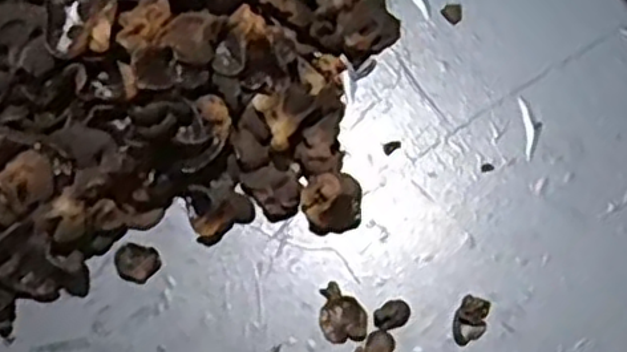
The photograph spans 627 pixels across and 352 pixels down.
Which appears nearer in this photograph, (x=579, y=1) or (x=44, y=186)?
(x=44, y=186)

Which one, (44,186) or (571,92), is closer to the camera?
(44,186)

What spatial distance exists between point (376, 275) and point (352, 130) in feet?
0.302

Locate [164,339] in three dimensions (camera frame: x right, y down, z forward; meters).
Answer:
(-0.089, 0.097, 0.508)

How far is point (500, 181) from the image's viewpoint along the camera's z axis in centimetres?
52.4

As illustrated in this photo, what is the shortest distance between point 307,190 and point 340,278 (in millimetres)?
57

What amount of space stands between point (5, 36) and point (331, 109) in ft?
0.643

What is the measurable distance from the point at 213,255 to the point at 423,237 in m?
0.129

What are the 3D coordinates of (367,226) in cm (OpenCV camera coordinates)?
(3.3, 3.1, 51.7)

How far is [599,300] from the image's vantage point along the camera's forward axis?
50.4cm

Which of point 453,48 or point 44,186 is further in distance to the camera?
point 453,48

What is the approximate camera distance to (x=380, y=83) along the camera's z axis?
54.1cm

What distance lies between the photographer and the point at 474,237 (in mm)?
516

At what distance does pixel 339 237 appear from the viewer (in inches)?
20.32

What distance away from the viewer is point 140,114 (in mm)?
489

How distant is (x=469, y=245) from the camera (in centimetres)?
51.5

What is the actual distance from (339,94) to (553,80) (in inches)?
5.47

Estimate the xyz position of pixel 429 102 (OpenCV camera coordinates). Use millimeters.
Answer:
(74, -47, 537)

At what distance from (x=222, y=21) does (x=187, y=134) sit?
72 mm

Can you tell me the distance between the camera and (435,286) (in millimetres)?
512

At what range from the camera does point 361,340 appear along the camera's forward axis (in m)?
0.498
